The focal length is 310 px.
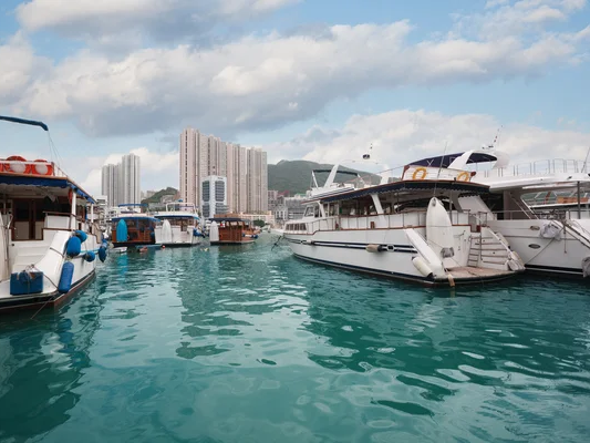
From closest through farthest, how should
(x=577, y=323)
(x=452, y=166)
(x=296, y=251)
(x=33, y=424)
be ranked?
(x=33, y=424) → (x=577, y=323) → (x=452, y=166) → (x=296, y=251)

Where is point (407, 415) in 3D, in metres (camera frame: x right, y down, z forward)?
(1.32, 2.27, 3.70)

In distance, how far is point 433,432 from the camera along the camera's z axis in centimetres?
340

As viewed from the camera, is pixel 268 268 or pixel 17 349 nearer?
pixel 17 349

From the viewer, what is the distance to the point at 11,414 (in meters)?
3.58

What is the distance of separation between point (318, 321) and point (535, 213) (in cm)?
1555

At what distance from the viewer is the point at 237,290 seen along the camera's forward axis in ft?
36.5

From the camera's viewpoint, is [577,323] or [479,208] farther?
[479,208]

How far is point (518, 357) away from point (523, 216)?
46.2 feet

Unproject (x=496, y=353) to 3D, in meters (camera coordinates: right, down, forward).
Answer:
(3.48, 2.30, 5.54)

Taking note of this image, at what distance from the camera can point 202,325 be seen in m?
7.08

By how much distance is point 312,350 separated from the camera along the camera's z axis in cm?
562

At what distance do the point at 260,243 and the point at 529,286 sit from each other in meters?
36.8

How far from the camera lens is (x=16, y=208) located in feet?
37.1

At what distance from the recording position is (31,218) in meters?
11.2

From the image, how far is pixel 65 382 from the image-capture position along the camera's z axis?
4.37 meters

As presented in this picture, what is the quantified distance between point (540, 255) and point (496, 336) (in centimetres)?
979

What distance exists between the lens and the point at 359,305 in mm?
8983

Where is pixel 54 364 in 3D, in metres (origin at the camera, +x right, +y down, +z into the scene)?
(-3.92, 2.34, 4.95)

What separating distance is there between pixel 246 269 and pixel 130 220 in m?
23.4

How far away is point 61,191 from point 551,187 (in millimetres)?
22113

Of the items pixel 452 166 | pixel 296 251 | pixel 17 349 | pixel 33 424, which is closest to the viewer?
pixel 33 424

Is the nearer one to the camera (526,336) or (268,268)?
(526,336)
